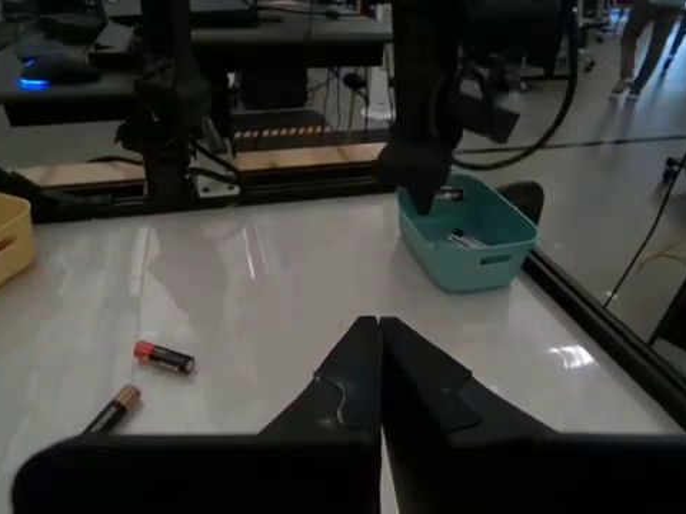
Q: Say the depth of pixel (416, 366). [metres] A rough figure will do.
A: From the lens, pixel (416, 366) is about 0.08 m away.
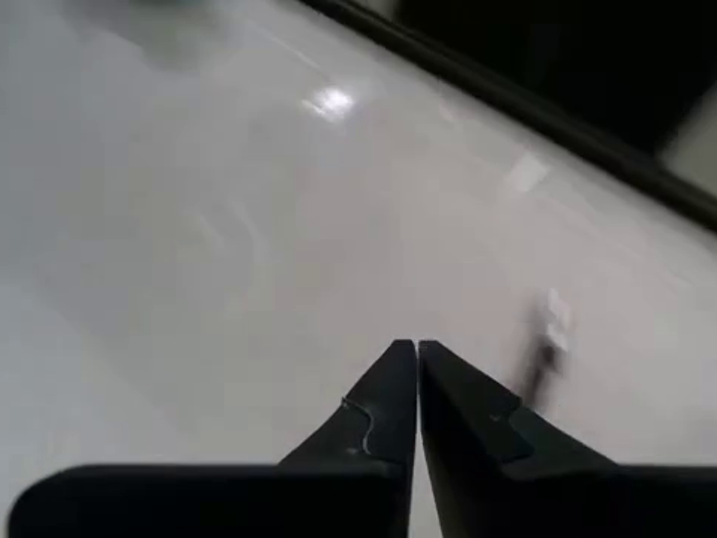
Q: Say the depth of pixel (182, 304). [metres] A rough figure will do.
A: From the lens, pixel (182, 304) is about 0.27 m away.
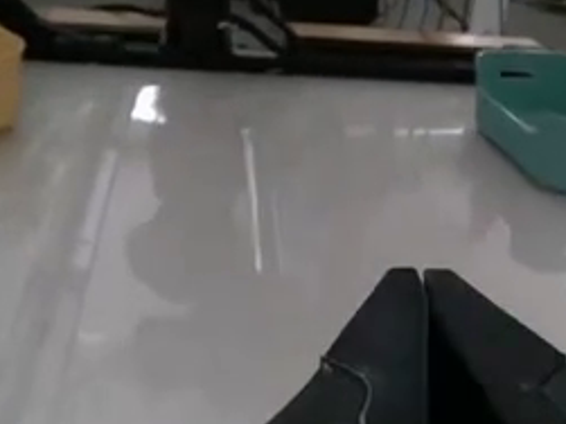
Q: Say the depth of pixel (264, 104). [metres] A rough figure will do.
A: From the lens, pixel (264, 104) is about 0.62 m away.
